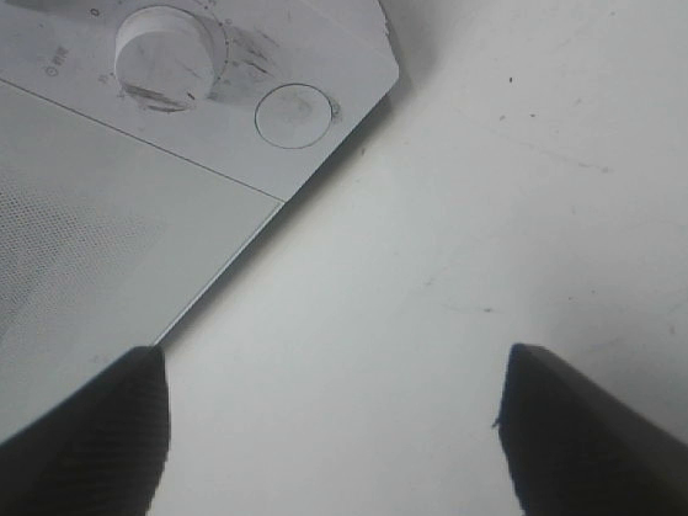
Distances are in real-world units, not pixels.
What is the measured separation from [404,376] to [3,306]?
237 millimetres

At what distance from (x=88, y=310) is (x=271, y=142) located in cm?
15.9

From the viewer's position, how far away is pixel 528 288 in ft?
0.68

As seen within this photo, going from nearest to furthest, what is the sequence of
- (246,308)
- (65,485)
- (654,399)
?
(65,485) → (654,399) → (246,308)

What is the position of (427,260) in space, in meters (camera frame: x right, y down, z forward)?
(0.034, 0.001, 0.250)

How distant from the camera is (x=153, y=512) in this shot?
35.4 cm

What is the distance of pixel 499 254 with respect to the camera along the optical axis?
8.77 inches

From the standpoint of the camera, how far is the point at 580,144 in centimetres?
21.1

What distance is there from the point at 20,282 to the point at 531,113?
0.27 meters

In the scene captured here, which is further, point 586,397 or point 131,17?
point 131,17

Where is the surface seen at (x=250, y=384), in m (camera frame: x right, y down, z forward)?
(-0.048, 0.065, 0.320)

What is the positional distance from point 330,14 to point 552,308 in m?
0.15

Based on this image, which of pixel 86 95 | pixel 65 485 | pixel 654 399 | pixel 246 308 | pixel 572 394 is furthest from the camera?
pixel 246 308

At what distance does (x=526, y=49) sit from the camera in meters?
0.25

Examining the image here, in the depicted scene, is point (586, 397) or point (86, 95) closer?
point (586, 397)

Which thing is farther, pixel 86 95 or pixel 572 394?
pixel 86 95

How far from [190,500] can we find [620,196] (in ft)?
0.85

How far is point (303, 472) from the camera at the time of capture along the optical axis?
265 mm

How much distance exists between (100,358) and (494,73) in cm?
29.5

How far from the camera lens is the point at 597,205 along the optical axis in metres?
0.20

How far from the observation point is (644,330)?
174mm

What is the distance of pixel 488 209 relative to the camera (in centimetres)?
23.4

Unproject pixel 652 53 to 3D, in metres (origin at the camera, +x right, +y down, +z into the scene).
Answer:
(0.101, -0.067, 0.202)
